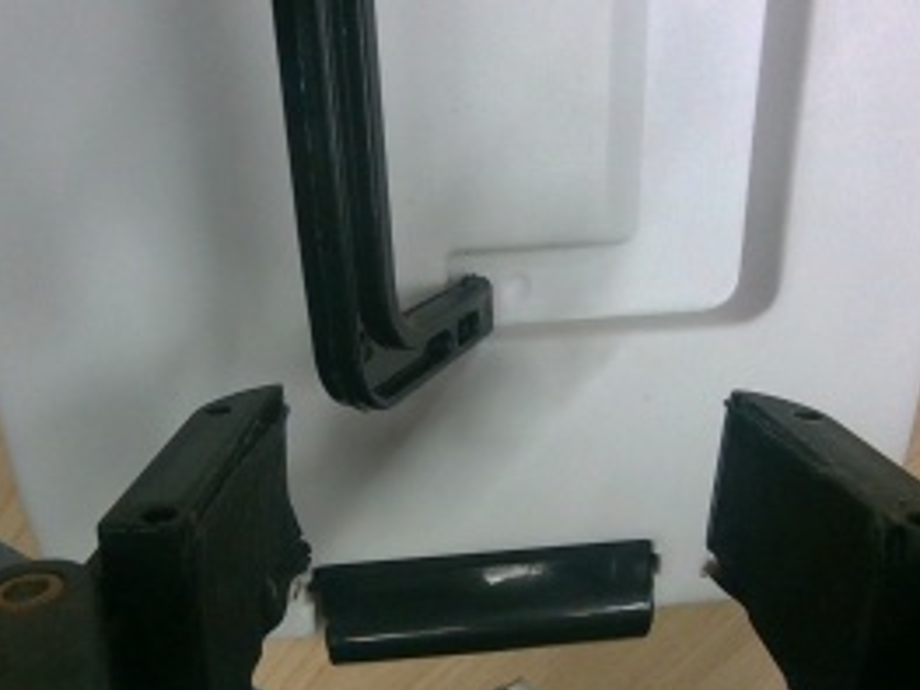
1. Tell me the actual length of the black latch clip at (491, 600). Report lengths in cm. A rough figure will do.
7
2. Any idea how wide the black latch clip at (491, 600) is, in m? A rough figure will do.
0.02
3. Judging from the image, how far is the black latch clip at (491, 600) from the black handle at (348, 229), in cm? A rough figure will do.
9
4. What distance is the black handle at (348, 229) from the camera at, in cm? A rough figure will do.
9
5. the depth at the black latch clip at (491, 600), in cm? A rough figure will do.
15
